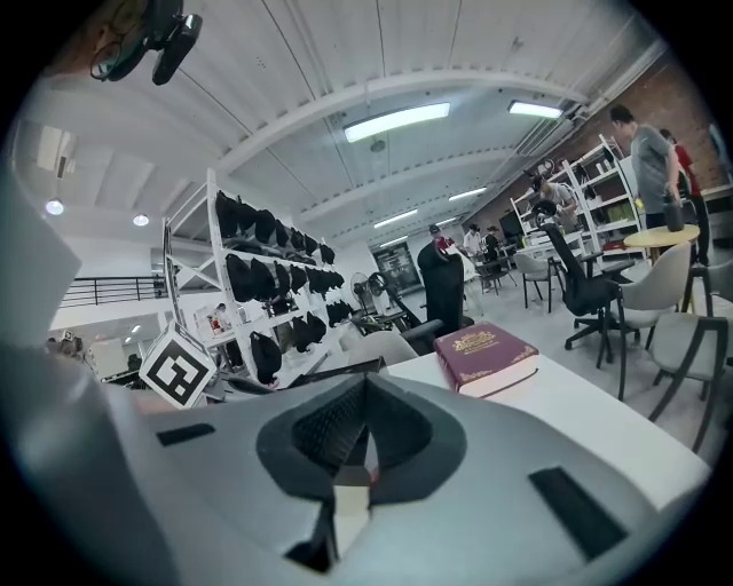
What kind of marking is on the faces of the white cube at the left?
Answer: It has a black-and-white square pattern that looks like a fiducial marker.
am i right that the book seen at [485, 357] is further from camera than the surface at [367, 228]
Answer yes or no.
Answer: no
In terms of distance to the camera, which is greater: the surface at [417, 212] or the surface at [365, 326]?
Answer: the surface at [417, 212]
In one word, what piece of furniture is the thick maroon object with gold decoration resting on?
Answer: Table
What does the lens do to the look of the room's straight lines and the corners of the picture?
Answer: The wide fisheye-style lens bends straight lines into curves and leaves the corners black.
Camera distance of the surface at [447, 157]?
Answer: 9 feet
